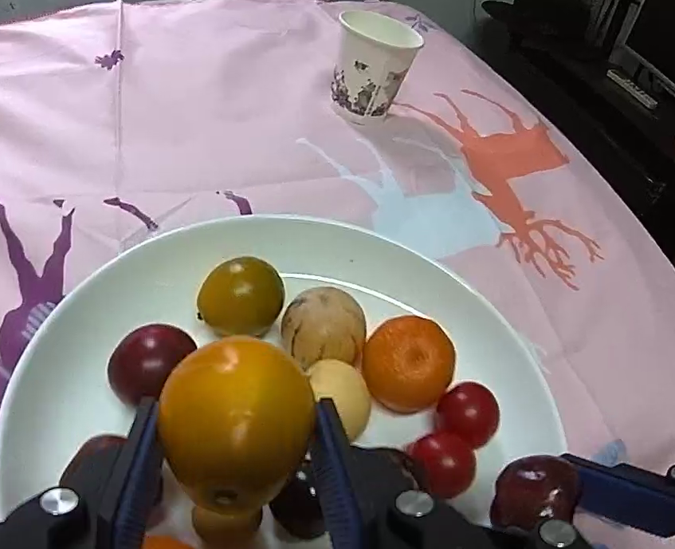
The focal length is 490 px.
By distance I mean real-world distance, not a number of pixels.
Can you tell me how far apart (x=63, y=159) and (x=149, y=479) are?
0.296 m

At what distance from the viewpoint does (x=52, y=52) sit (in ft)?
1.283

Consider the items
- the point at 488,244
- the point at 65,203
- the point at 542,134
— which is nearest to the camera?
the point at 65,203

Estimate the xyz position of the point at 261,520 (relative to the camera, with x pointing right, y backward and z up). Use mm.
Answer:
(-28, -186, -103)

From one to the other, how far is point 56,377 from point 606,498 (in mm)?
219

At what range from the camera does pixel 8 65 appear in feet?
1.212

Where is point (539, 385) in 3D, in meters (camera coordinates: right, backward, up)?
(0.107, -0.235, -0.055)

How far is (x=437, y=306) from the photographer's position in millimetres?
266

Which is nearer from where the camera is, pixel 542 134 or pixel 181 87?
pixel 181 87

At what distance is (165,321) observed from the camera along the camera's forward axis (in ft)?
0.747

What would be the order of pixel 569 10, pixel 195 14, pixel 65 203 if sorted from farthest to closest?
1. pixel 569 10
2. pixel 195 14
3. pixel 65 203

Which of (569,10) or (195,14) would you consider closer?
(195,14)

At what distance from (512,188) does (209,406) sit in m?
0.346

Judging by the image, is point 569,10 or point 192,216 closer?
point 192,216

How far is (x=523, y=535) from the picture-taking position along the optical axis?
0.246 ft

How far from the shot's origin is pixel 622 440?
0.832ft

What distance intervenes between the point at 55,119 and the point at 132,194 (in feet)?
0.399

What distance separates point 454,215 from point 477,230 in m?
0.020

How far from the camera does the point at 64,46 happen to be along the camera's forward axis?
40.0 cm

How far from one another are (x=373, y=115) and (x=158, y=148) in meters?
0.182

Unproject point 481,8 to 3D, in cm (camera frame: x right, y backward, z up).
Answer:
(43.3, -117.9, 72.2)

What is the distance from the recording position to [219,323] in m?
0.224

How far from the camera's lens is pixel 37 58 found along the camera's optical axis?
381 millimetres
